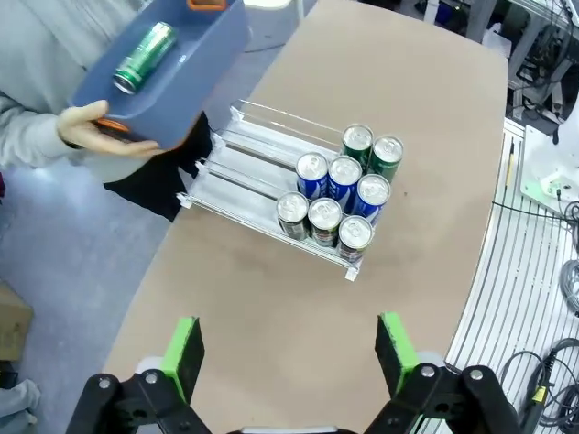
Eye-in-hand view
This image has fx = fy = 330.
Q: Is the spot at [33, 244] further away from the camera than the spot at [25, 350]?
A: Yes.
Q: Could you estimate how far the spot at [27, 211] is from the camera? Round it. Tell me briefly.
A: 175 centimeters from the camera.
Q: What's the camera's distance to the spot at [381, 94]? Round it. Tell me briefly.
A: Roughly 71 centimeters.
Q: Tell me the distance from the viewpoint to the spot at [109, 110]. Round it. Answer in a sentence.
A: It's about 47 centimeters away.
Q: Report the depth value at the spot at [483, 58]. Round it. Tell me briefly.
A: 74 centimeters from the camera.
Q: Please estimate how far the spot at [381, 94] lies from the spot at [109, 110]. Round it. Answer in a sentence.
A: My estimate is 58 centimeters.
